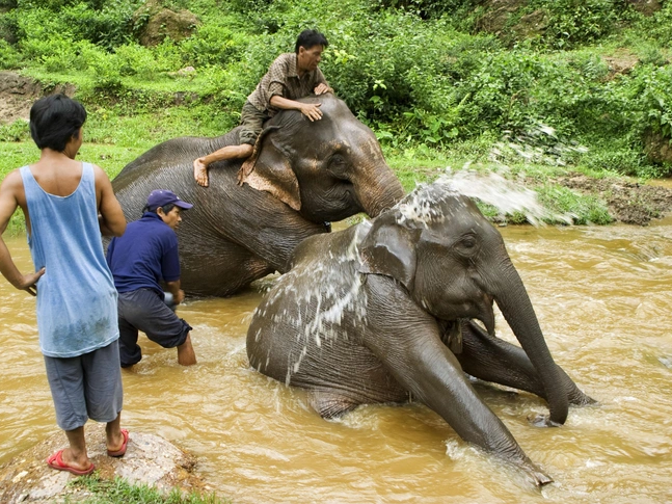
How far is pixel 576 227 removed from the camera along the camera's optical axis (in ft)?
30.7

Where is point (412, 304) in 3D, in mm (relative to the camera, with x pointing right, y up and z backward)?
(446, -307, -4343)

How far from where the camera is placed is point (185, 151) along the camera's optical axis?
704cm

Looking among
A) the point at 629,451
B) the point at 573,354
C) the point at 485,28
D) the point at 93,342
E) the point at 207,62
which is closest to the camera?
the point at 93,342

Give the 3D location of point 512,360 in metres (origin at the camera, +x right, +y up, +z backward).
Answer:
(1.10, -0.67, -4.67)

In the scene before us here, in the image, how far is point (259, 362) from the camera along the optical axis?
16.8 ft

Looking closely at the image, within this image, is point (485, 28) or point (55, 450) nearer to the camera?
point (55, 450)

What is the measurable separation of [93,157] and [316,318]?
732 centimetres

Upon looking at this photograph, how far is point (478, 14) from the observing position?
822 inches

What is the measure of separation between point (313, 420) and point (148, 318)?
1.35 metres

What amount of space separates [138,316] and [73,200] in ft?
6.40

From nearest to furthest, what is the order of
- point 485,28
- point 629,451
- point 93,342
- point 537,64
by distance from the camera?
point 93,342, point 629,451, point 537,64, point 485,28

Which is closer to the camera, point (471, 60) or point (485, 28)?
point (471, 60)

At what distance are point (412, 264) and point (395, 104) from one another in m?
8.96

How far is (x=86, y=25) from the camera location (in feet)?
64.0

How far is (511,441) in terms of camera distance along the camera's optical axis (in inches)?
155

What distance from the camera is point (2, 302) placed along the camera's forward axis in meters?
6.49

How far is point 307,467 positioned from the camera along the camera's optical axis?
3.99m

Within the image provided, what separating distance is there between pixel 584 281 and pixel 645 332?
131cm

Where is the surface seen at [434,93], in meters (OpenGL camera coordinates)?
(1.70, 2.73, -12.88)

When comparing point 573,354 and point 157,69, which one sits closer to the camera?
point 573,354

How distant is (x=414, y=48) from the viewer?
1294 centimetres

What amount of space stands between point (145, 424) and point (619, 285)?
15.5 ft
